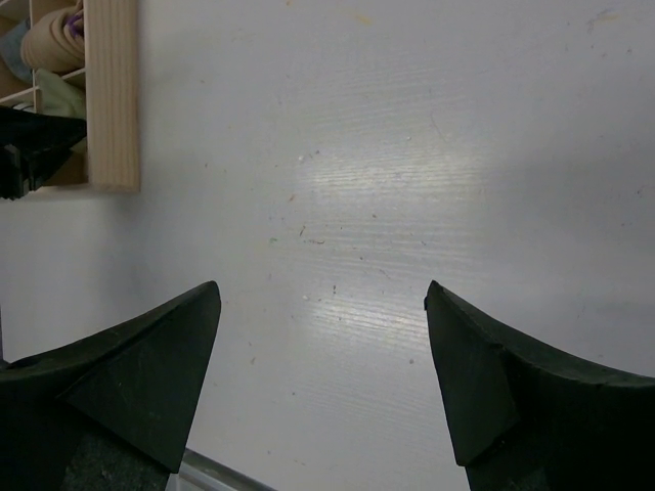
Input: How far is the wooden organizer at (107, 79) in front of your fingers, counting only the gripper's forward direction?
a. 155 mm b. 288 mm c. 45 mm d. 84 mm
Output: b
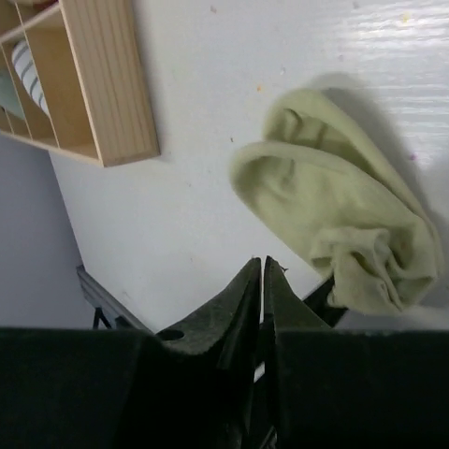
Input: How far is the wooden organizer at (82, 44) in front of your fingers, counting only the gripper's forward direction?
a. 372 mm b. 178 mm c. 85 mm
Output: b
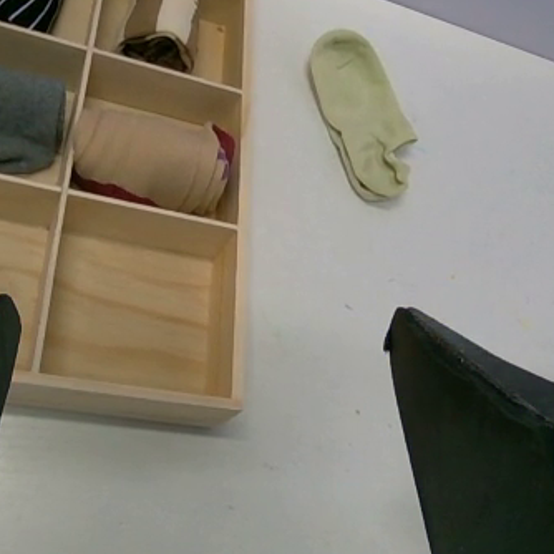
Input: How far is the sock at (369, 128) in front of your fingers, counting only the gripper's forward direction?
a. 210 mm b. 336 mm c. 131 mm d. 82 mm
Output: b
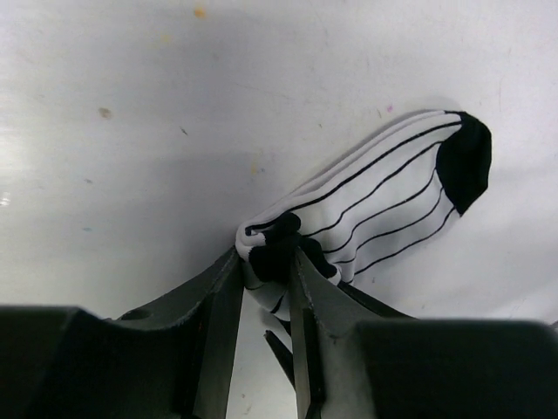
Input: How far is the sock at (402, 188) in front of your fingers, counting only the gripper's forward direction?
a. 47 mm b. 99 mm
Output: a
